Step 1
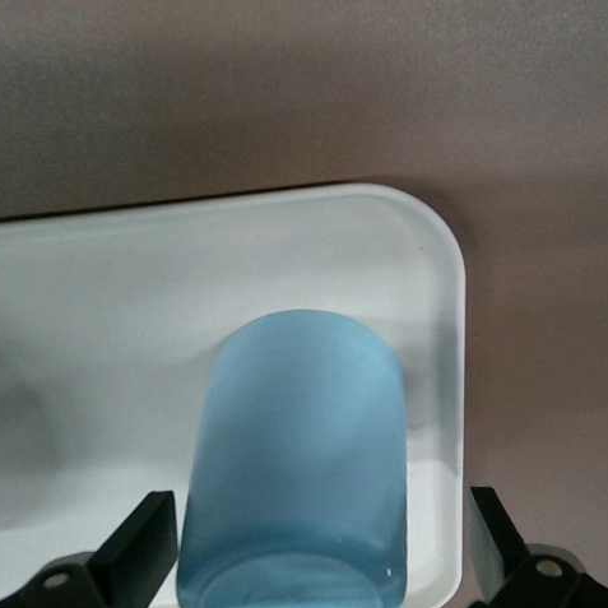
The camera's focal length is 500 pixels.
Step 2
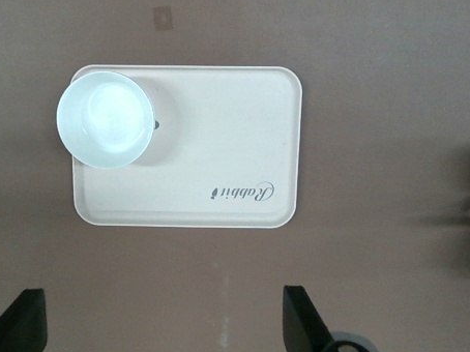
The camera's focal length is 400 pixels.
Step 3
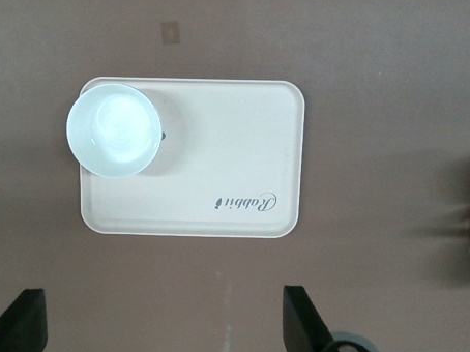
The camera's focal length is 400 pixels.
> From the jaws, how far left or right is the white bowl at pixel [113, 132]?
96 mm left
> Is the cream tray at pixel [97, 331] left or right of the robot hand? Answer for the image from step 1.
left
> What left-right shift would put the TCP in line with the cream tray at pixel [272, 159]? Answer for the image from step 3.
122 mm right
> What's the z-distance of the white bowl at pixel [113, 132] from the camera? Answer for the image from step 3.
542 mm
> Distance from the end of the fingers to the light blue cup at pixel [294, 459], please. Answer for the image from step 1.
44 mm
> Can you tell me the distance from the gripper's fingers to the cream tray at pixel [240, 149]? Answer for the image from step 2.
393 mm
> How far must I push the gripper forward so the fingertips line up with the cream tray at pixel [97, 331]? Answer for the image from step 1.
14 mm
